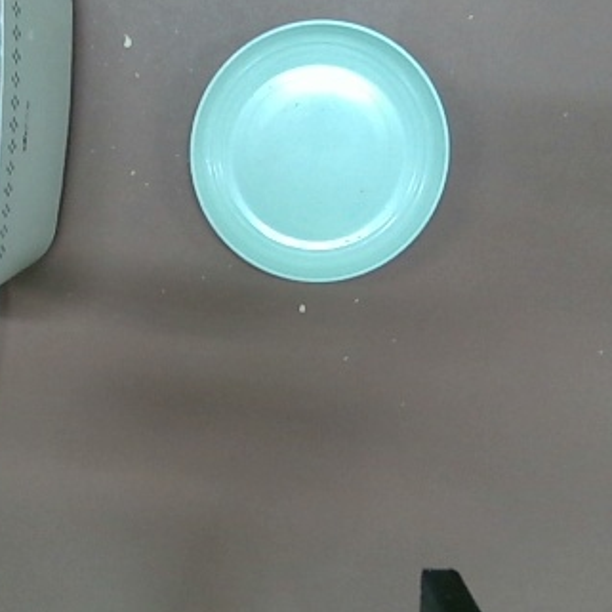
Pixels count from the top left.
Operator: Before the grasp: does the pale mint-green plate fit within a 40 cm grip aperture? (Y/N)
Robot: Y
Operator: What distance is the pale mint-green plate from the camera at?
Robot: roughly 58.2 cm
